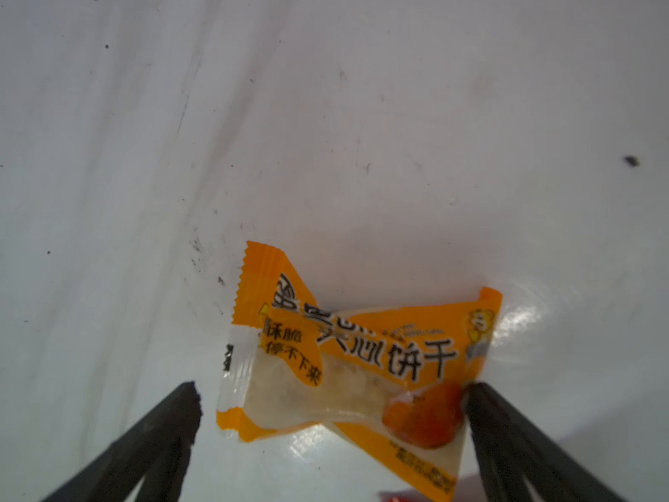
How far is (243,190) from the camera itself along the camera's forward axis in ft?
0.40

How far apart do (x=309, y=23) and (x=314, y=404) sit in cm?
12.9

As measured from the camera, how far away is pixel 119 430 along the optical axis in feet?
0.52

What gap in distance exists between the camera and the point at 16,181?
0.15 metres

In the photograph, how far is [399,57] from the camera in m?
0.10

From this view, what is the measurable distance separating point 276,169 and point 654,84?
5.00 inches

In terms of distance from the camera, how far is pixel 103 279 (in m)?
0.14

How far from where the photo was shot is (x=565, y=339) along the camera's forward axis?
10.5 centimetres

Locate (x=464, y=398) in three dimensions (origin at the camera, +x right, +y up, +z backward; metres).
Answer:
(0.042, -0.044, -0.095)

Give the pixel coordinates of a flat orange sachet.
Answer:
(331,344)

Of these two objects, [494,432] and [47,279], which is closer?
[494,432]

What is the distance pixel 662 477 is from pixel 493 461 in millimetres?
72

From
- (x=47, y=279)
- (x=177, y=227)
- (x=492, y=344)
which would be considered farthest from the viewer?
(x=47, y=279)

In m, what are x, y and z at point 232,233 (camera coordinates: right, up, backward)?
(-0.045, 0.008, -0.126)

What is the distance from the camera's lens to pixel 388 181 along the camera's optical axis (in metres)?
0.11

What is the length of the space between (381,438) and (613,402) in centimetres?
8.3

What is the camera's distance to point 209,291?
0.13 metres

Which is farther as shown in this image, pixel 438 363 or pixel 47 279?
pixel 47 279
